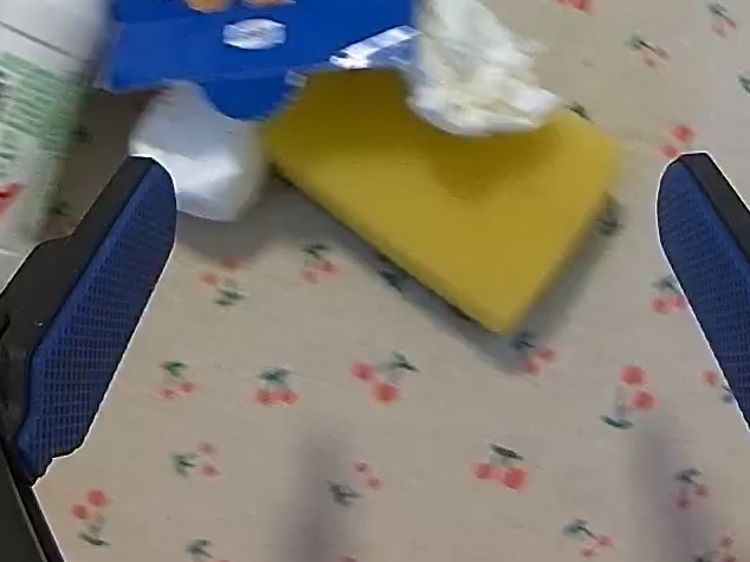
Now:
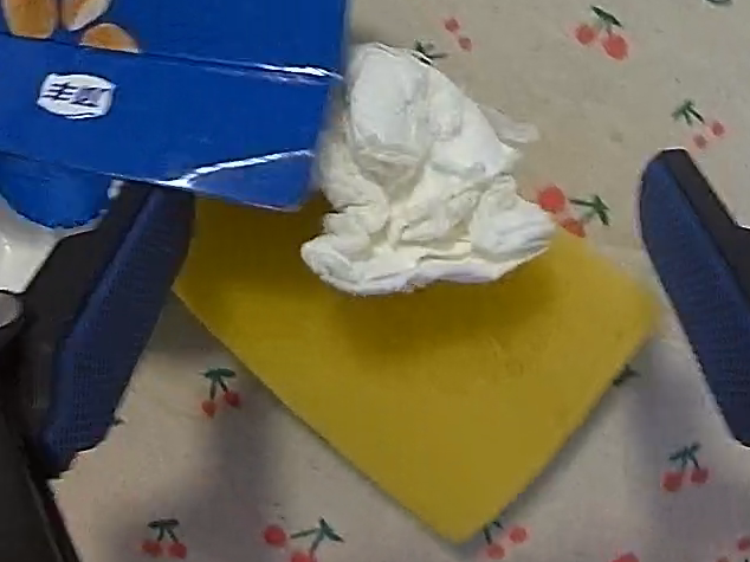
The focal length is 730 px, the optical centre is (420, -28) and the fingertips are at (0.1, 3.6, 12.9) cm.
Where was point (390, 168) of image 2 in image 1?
[462, 58]
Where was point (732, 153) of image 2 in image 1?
[674, 70]
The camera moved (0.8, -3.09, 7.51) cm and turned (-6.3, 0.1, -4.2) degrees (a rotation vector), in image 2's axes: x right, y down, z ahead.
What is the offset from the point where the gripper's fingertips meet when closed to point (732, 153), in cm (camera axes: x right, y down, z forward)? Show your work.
Match in image 1: (674, 70)
Lens distortion: large, but it has little effect on this depth
Corrected for the turn = (674, 70) rotated by (6.3, -0.1, 4.2) degrees = (665, 7)
Parallax in y = 7 - 153 = -146 px
Pixels from centre = 7 - (-28) = 35 px
Depth = (focal length * move down - pixels from centre * move ahead) / parallax = (730 * (-3.09) - 35 * 7.51) / (-146) = (-2255.7 - 262.85) / (-146) = -2518.55 / (-146) = 17.3 cm
Right of the camera ≈ 8.1 cm
Down from the camera ≈ 4.7 cm
Offset = (right, down, depth) - fingertips = (8.1, 4.7, 17.3) - (0.1, 3.6, 12.9) = (8.0, 1.1, 4.4) cm
Is that point where the fingertips would close? no
